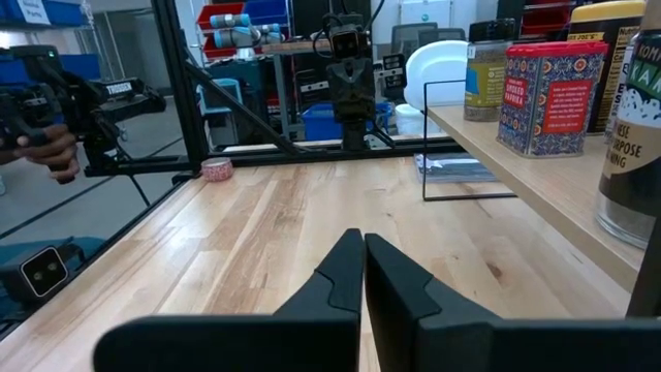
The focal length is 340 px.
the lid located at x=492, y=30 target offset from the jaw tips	Right: 0.154 m / up: 0.088 m / forward: 0.284 m
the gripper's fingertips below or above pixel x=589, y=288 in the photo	Above
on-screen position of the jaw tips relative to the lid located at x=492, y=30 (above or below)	Below
